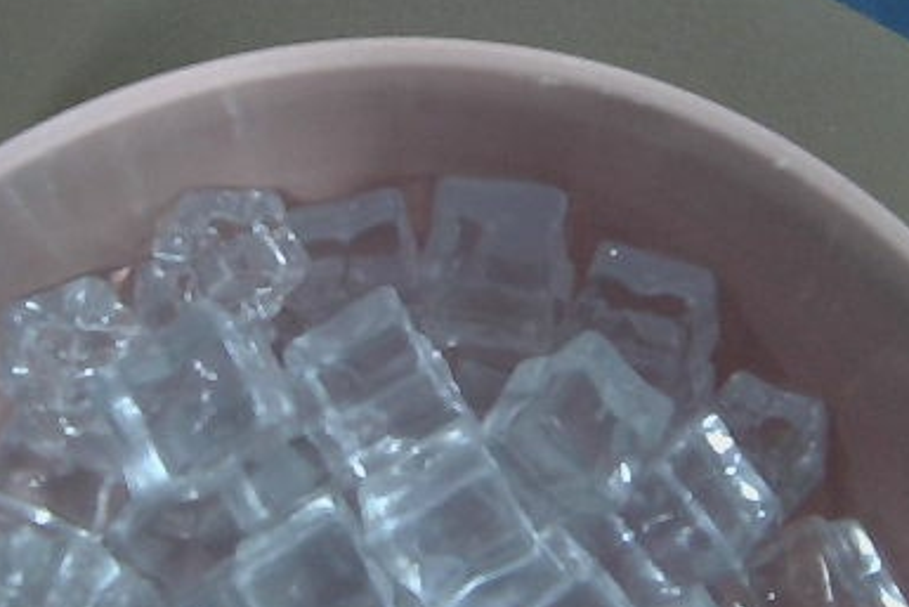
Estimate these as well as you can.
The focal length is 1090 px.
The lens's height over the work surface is 23.7 cm.
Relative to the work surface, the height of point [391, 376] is 5.6 cm.
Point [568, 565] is 5.9 cm above the work surface.
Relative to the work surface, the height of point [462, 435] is 5.9 cm.
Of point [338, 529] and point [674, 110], point [674, 110] is higher.
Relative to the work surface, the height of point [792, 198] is 9.1 cm.
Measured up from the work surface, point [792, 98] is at 0.0 cm.
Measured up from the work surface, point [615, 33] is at 0.0 cm.
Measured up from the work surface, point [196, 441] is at 5.9 cm.
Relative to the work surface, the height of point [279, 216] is 4.9 cm.
